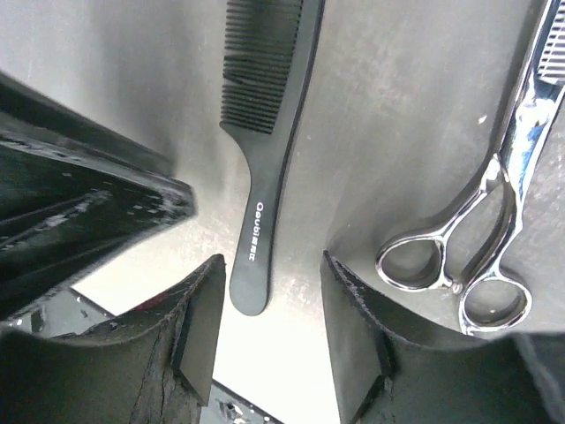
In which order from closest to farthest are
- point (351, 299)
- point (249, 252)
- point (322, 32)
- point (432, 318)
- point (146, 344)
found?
point (146, 344) < point (351, 299) < point (322, 32) < point (432, 318) < point (249, 252)

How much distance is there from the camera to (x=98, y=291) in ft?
0.738

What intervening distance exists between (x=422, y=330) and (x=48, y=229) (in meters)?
0.116

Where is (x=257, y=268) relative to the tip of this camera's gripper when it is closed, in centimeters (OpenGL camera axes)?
(-0.8, -0.5, -1.8)

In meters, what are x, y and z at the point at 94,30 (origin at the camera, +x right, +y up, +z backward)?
(-0.084, 0.083, -0.153)

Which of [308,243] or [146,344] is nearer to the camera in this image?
[146,344]

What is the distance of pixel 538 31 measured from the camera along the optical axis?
0.317 feet

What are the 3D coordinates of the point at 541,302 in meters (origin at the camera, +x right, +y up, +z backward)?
(0.094, -0.032, -0.124)

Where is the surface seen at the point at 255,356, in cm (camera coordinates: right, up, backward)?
(-1.5, -7.8, -19.1)

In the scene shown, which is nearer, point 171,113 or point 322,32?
point 322,32

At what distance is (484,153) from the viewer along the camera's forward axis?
4.49 inches

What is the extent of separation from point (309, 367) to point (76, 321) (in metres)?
0.175

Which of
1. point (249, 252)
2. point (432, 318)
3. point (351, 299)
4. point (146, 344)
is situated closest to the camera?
point (146, 344)

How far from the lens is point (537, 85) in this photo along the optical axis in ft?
0.326

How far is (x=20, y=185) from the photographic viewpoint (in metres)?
0.102

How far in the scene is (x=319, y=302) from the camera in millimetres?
161

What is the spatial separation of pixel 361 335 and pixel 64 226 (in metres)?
0.101

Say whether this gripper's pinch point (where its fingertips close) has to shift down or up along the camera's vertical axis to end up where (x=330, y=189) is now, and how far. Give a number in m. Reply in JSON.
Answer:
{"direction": "up", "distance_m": 0.030}

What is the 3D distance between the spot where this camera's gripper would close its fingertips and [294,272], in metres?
0.016

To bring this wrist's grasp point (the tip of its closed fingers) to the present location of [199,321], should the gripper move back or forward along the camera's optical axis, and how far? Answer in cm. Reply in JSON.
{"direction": "back", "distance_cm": 5.1}

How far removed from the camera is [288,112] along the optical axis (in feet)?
0.439

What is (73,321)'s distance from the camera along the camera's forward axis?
9.70 inches

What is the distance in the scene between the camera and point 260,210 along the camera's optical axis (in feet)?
0.508

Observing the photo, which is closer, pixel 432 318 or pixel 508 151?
pixel 508 151

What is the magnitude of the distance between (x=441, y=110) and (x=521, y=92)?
22mm

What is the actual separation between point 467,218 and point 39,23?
208 millimetres
